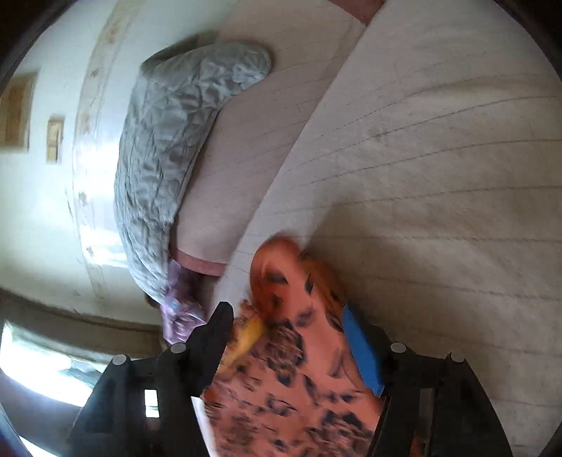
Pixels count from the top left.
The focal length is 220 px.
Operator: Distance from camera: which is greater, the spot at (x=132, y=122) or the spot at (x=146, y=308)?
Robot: Of the pair the spot at (x=132, y=122) and the spot at (x=146, y=308), the one farther out is the spot at (x=146, y=308).
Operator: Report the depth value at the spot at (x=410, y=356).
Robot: Seen from the camera, the spot at (x=410, y=356) lies at a depth of 0.067 meters.
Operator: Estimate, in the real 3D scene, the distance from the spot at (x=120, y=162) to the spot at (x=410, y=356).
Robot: The straight-line distance between the spot at (x=120, y=162) and the spot at (x=410, y=356) is 0.433 meters.
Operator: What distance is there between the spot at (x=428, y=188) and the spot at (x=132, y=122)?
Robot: The segment joining the spot at (x=428, y=188) and the spot at (x=132, y=122) has a length of 0.373 meters.
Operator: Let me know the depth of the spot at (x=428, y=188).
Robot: The camera depth at the spot at (x=428, y=188) is 0.104 meters.
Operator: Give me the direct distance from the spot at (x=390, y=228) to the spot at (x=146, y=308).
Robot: Straight-line distance, the spot at (x=390, y=228) to the spot at (x=146, y=308): 1.432 meters.
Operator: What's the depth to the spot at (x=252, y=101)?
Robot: The photo places the spot at (x=252, y=101) at a depth of 0.269 meters.
